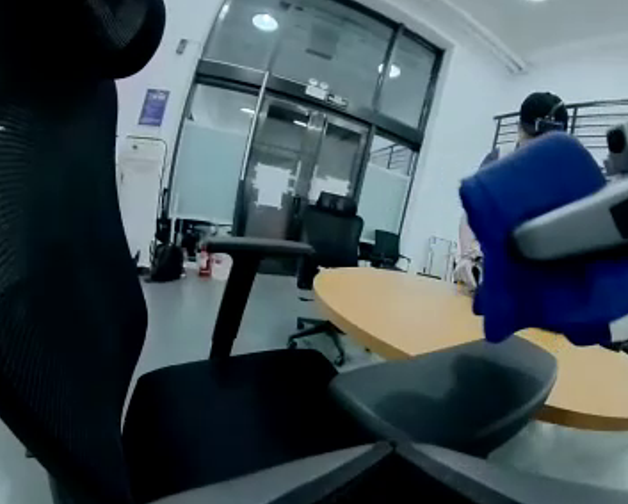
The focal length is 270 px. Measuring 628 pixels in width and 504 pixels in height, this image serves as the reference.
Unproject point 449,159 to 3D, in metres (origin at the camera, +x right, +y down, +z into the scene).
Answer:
(2.119, -1.622, 4.066)

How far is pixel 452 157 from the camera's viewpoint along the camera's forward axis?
4070 mm

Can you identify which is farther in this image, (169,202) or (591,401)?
(169,202)

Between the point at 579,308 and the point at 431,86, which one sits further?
the point at 431,86

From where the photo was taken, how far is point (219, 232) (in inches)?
150.14

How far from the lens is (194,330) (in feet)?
6.34

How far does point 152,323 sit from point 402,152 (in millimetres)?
4123

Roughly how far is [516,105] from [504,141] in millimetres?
715

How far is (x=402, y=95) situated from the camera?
4.13m

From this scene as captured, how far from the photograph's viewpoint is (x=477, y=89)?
3.93m

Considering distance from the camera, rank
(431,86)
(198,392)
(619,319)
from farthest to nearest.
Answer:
(431,86) > (198,392) > (619,319)

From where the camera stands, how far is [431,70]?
4.14 meters

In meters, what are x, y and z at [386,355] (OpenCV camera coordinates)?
(0.094, 0.137, 0.330)

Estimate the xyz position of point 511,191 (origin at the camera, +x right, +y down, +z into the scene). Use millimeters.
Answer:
(112, -42, 132)

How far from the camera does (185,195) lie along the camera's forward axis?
3.60 metres

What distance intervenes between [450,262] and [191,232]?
4207 millimetres

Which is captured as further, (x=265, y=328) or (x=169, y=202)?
(x=169, y=202)

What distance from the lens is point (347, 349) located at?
1901mm

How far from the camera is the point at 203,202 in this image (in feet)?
12.06

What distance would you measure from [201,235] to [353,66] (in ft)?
10.79

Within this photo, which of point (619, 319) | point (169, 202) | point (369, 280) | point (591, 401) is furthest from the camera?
point (169, 202)

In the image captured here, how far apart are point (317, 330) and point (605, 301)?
74.30 inches

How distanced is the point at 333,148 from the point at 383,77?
1487 mm
